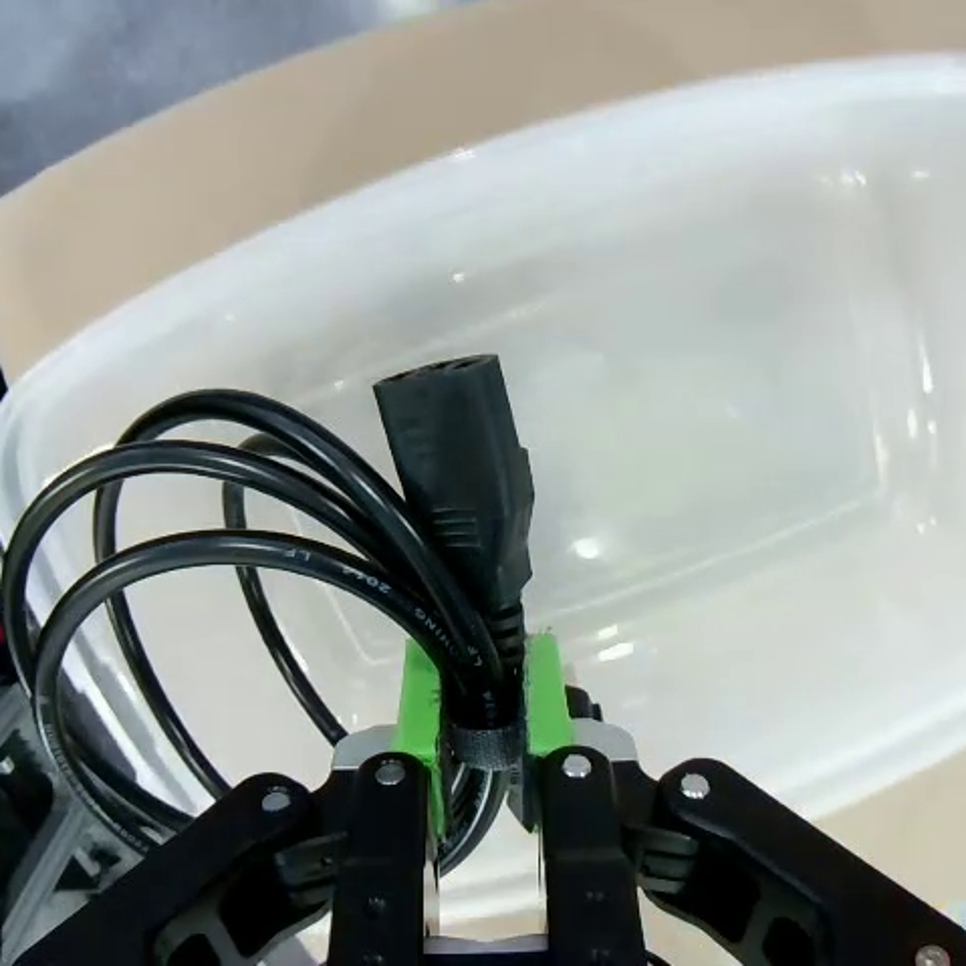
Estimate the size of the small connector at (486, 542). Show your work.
Actual size ≈ 6.0 cm
Endpoints: (432, 366), (522, 659)
Size in pixels = √((522 − 432)² + (659 − 366)²) = 307 px
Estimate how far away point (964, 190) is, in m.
0.187
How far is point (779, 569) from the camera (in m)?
0.298
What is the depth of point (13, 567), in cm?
14.4
